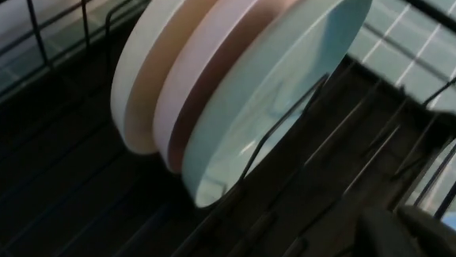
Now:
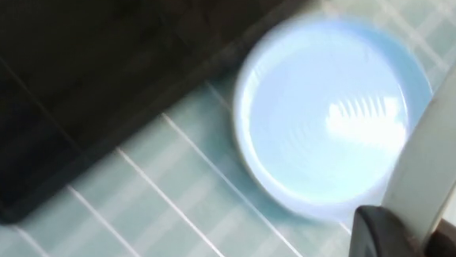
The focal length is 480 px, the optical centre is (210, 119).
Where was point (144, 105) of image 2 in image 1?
out of view
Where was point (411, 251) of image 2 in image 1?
on the gripper
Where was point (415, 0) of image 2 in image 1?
out of view
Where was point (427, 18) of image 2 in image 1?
out of view
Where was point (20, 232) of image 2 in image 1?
out of view
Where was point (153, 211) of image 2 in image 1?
out of view
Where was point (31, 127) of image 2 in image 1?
out of view
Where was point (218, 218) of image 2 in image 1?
out of view
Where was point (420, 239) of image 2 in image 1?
on the gripper
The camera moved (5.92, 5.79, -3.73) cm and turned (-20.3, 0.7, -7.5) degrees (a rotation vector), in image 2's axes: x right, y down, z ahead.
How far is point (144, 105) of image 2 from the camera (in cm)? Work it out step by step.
Same point in image 1: out of view, so can't triangulate
Depth by eye ~ 42.5 cm
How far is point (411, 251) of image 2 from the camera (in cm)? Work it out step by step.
Same point in image 1: it moves with the camera, so can't triangulate
Depth by eye ~ 9.1 cm
